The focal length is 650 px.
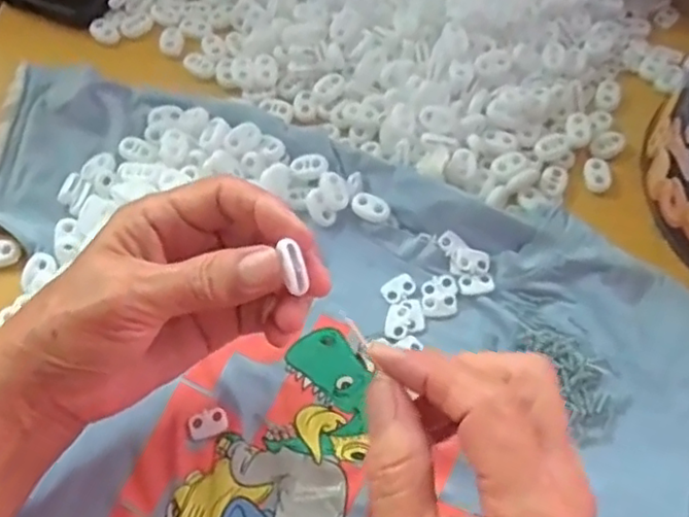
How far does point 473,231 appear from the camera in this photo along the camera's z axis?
36.3 cm

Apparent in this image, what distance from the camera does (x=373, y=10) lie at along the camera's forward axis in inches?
16.34

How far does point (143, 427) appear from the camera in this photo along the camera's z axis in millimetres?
324

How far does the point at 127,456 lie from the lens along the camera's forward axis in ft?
1.042

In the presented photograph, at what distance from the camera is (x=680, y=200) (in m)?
0.354

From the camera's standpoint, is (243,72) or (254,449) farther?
(243,72)

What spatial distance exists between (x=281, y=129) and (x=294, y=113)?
26mm

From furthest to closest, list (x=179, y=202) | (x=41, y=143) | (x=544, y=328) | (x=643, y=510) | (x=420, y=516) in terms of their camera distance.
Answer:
(x=41, y=143) → (x=544, y=328) → (x=643, y=510) → (x=179, y=202) → (x=420, y=516)

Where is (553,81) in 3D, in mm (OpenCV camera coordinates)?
(129, -109, 403)

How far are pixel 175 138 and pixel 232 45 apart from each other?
3.47 inches

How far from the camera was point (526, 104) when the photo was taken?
0.392 meters

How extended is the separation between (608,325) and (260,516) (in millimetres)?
203

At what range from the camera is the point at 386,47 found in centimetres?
41.3

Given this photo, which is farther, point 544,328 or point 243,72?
point 243,72

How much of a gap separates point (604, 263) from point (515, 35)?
0.154 metres

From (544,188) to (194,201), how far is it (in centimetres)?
21.3

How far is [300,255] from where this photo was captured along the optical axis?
251mm

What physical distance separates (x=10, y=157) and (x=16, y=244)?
0.061 m

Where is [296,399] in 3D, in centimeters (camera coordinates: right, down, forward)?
(-2.5, 7.2, 33.4)

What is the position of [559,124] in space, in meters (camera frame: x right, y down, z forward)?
(0.133, -0.083, 0.403)

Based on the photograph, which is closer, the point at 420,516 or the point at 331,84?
the point at 420,516

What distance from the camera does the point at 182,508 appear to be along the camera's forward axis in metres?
0.306

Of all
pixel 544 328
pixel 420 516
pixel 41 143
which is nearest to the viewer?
pixel 420 516
